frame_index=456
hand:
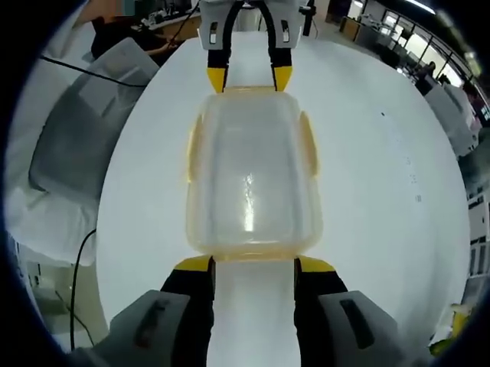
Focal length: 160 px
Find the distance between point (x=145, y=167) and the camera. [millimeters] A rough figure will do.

approx. 216 mm

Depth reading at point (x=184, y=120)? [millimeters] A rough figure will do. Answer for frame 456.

approx. 246 mm

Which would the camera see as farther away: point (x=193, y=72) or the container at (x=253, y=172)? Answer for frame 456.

point (x=193, y=72)

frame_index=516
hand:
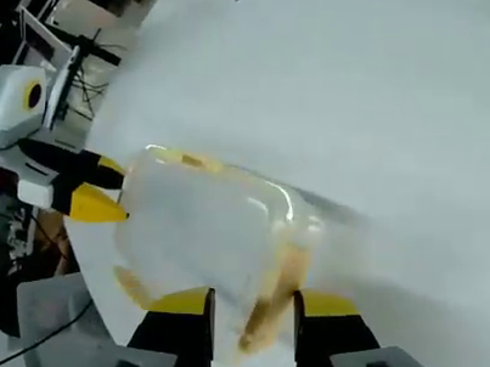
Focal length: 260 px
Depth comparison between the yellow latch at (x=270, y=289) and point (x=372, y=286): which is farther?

point (x=372, y=286)

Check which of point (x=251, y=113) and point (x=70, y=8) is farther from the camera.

point (x=70, y=8)

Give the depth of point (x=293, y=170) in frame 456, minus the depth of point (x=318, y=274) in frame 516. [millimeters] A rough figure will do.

29 mm

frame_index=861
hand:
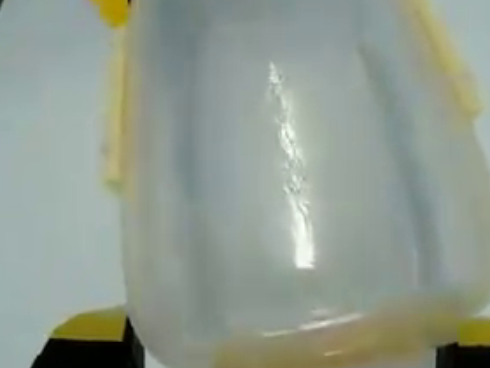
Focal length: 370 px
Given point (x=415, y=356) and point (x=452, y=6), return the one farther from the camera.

point (x=452, y=6)

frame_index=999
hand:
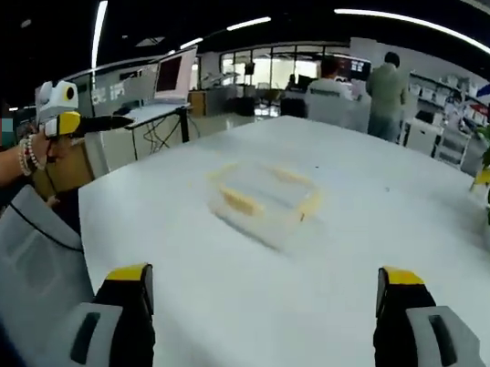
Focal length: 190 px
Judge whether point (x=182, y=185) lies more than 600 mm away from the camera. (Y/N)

N

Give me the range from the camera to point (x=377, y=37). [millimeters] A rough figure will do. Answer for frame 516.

approx. 177 mm

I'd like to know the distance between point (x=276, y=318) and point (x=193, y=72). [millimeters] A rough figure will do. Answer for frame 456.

approx. 491 mm

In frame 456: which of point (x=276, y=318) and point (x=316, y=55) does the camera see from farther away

point (x=316, y=55)

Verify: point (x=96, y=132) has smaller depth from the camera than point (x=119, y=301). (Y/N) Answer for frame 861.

N

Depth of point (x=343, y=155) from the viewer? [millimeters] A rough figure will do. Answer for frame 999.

approx. 609 mm

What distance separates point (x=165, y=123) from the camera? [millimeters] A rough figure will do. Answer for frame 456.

approx. 246 mm

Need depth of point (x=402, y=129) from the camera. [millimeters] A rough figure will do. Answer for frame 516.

approx. 153 mm

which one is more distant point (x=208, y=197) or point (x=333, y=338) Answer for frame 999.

point (x=208, y=197)

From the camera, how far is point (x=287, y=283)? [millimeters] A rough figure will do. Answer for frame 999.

approx. 229 mm

